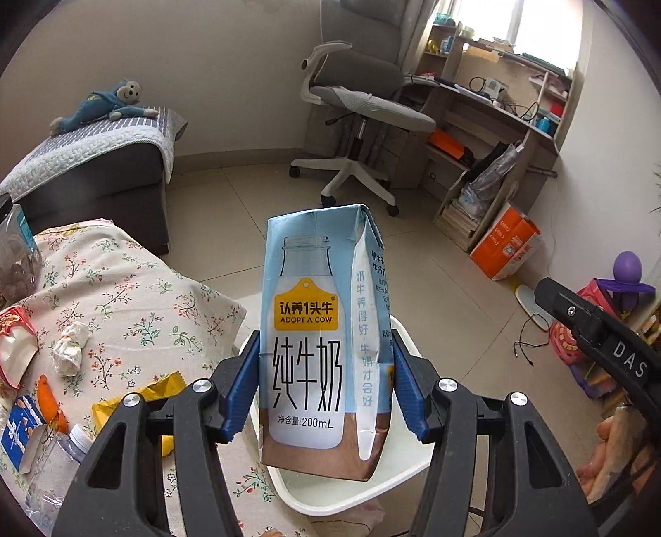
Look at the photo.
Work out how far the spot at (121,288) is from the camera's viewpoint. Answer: 10.6 in.
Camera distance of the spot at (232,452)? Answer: 7.1 in.
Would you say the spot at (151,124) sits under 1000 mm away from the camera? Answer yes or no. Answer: Yes.
